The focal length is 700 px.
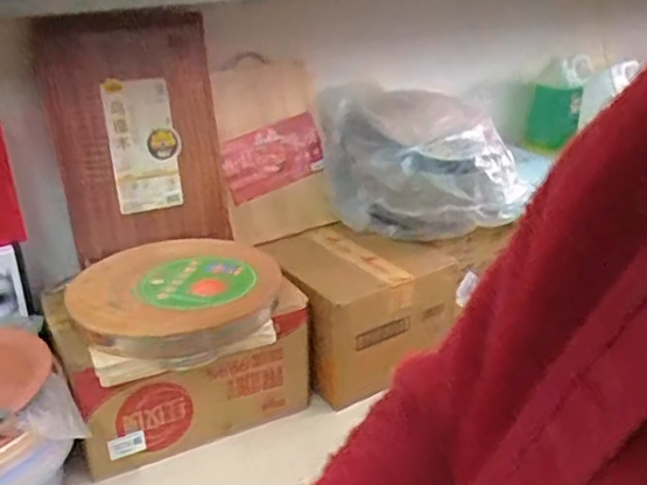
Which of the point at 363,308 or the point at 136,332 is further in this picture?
the point at 363,308

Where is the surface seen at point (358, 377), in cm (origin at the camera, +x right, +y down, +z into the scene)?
(7.0, 26.8, 138.6)

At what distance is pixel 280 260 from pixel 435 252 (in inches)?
13.14

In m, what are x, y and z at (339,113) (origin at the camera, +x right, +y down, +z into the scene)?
(0.039, -0.308, 1.664)

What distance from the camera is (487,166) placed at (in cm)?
145.9

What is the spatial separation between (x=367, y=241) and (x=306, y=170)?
223 millimetres

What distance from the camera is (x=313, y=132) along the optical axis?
161.9cm

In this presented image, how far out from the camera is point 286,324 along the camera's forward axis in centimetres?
127.6

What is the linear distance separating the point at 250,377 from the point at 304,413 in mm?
153

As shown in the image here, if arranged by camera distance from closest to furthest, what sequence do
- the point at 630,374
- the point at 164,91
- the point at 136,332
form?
the point at 630,374 < the point at 136,332 < the point at 164,91

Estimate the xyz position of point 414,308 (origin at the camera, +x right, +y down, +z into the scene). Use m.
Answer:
(0.181, 0.131, 1.385)

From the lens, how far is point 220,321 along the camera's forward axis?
107.4 centimetres

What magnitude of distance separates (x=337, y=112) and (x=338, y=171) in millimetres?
171

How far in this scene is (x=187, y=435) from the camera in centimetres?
125.5

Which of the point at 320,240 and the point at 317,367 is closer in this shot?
the point at 317,367

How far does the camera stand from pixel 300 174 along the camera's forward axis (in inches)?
61.98

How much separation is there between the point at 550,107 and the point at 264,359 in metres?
1.210

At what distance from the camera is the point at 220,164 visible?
57.81 inches

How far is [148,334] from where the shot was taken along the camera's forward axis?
3.412 ft

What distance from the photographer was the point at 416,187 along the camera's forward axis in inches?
55.62

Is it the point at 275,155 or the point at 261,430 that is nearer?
the point at 261,430

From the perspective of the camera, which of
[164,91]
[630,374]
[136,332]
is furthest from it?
[164,91]

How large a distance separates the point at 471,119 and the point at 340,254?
0.478m
